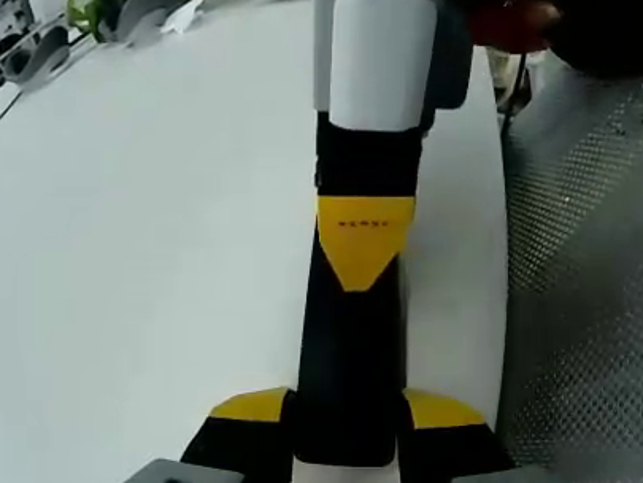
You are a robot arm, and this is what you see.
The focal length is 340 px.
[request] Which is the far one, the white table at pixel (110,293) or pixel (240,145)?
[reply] Pixel (240,145)
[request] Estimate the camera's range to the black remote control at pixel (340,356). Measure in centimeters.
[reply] 12.2 cm
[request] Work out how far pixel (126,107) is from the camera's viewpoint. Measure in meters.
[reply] 0.261 m
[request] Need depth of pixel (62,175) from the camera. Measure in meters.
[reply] 0.215 m
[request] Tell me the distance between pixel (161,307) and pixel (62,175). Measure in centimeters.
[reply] 17.7 cm
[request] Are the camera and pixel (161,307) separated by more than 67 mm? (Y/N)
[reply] Y
